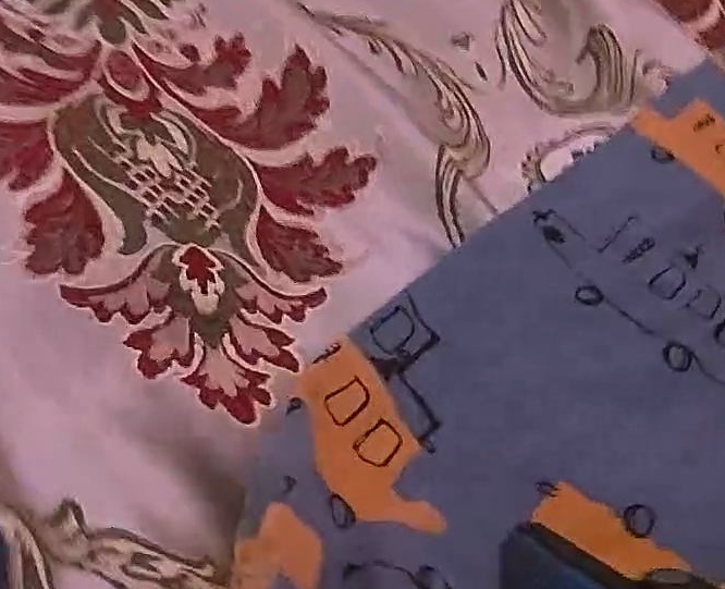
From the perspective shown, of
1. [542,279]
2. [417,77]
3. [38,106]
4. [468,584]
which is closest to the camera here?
[468,584]

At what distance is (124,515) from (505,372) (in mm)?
131

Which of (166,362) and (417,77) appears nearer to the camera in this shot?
(166,362)

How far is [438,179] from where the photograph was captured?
29.5 centimetres

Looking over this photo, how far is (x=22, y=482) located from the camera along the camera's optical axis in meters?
0.159

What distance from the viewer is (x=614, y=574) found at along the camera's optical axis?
0.348 feet

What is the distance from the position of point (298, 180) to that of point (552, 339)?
102mm

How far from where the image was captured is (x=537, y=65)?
0.381m

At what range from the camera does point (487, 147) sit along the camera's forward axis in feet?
1.137

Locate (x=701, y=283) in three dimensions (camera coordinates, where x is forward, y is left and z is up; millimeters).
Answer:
(283, -127, 5)

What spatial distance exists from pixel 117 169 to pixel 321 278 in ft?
0.243

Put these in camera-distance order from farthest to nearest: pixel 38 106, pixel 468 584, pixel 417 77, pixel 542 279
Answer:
pixel 417 77, pixel 542 279, pixel 38 106, pixel 468 584

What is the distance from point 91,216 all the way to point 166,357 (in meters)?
0.046

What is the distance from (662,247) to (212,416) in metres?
0.179

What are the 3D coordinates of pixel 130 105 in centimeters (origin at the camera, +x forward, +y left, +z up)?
(25.1, 7.4, 6.2)

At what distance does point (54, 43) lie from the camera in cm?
24.6

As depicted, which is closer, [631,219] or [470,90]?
[631,219]

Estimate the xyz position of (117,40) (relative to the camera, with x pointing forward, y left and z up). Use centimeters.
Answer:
(26.0, 8.2, 8.8)

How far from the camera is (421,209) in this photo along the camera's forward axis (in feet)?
0.945

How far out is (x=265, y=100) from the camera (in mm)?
285

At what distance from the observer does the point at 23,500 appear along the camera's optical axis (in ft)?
0.512

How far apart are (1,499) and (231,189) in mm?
138

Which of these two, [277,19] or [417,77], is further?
[417,77]
